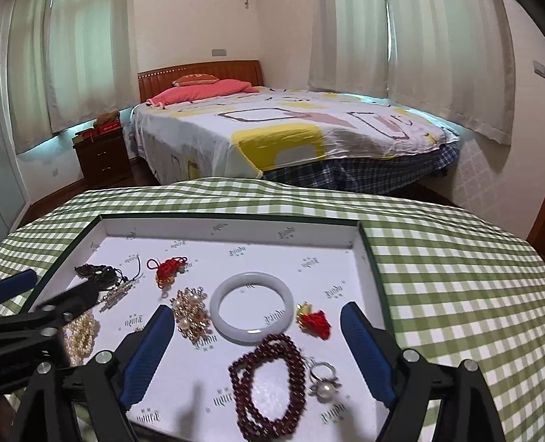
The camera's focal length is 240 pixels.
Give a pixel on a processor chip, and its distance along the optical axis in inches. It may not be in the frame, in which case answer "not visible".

not visible

